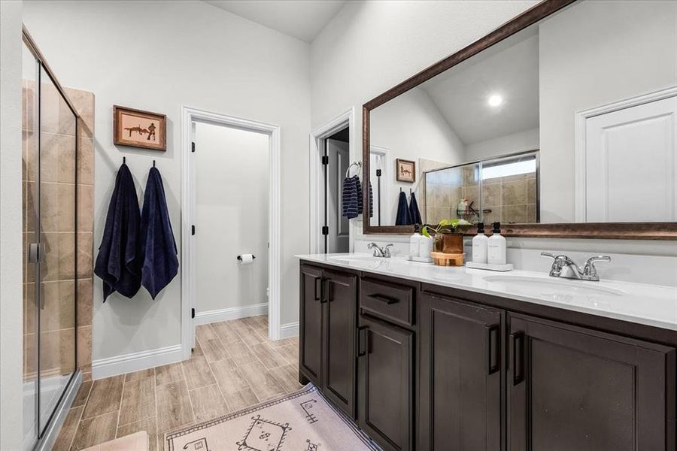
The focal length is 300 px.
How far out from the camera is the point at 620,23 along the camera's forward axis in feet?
3.58

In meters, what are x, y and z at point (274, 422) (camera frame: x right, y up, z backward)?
(-0.37, -1.12, -1.69)

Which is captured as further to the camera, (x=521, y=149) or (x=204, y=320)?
(x=204, y=320)

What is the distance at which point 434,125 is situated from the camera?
1.84 m

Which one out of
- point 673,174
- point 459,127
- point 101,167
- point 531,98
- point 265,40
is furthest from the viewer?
point 265,40

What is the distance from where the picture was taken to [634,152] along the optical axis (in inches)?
41.6

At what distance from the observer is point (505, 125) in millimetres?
1479

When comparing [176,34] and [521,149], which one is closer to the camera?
[521,149]

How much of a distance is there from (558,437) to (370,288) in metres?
0.82

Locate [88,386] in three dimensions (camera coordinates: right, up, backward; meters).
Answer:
(-1.76, -1.14, -2.09)

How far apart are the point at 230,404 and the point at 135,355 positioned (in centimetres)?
101

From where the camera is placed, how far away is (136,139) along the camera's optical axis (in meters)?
2.30

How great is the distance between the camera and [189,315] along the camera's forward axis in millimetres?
2527

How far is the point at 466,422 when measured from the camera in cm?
100

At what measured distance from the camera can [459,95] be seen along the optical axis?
1705mm

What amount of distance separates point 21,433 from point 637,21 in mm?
2434

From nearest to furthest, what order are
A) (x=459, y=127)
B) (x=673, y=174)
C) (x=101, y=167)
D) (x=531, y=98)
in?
(x=673, y=174) < (x=531, y=98) < (x=459, y=127) < (x=101, y=167)

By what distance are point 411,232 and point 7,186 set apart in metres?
1.84

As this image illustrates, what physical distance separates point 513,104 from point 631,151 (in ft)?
1.77

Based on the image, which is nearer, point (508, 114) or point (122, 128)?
point (508, 114)

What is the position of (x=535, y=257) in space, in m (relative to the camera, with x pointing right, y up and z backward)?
(0.89, -0.14, -1.33)

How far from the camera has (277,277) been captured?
297 cm

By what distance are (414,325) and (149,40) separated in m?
2.91
